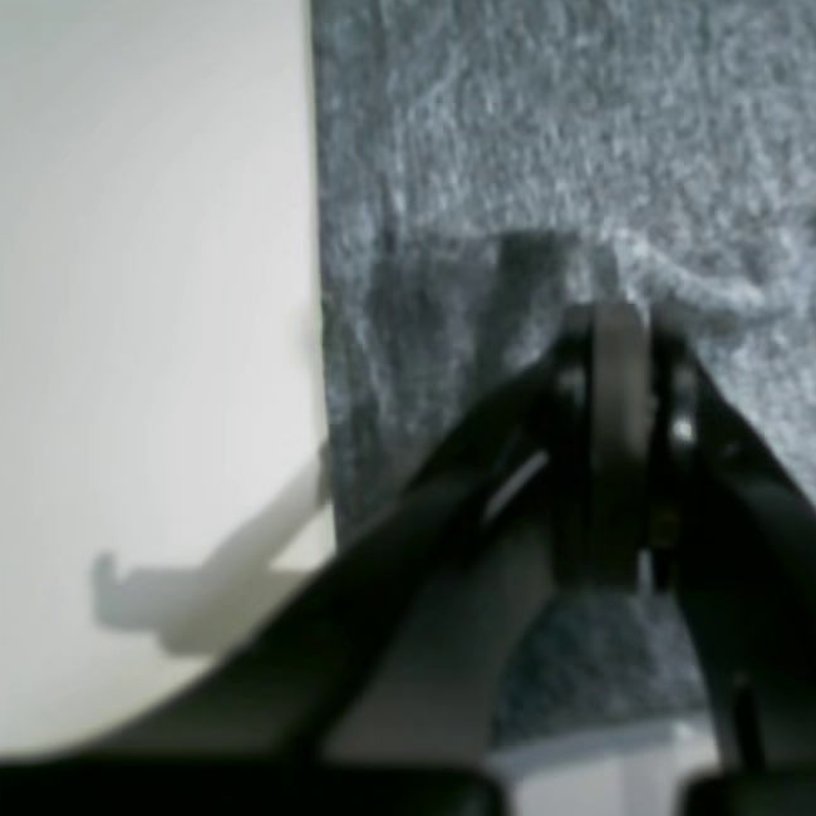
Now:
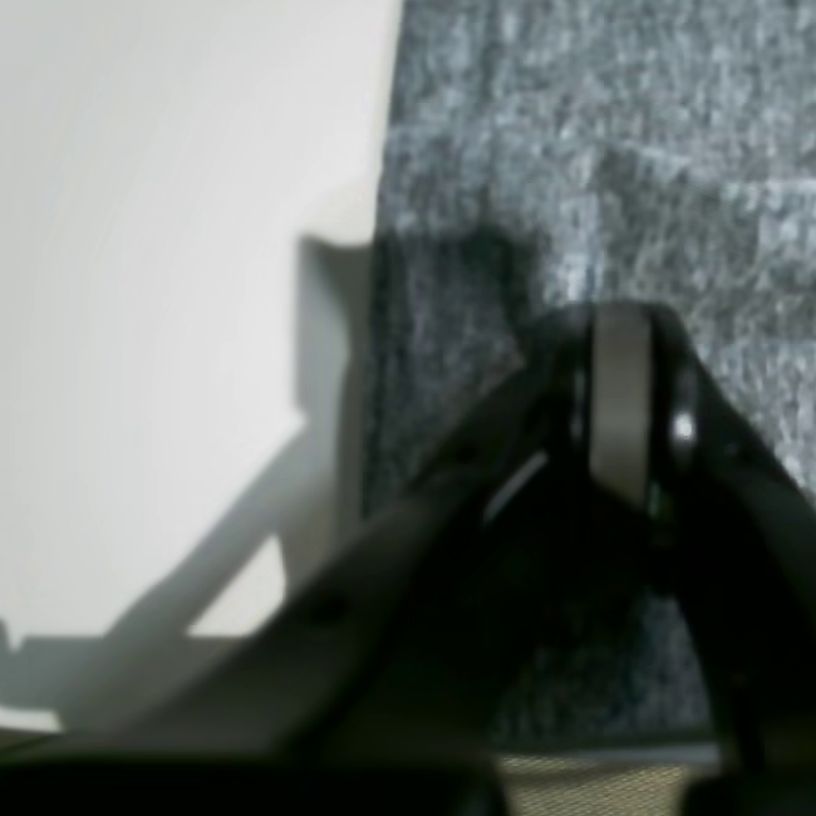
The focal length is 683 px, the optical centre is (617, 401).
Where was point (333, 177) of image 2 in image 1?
out of view
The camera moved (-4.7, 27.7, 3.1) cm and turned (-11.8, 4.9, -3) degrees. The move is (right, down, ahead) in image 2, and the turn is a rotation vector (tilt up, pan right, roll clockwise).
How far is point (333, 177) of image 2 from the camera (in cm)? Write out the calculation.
Match in image 1: out of view, so can't triangulate
Depth by eye ≈ 12.9 cm
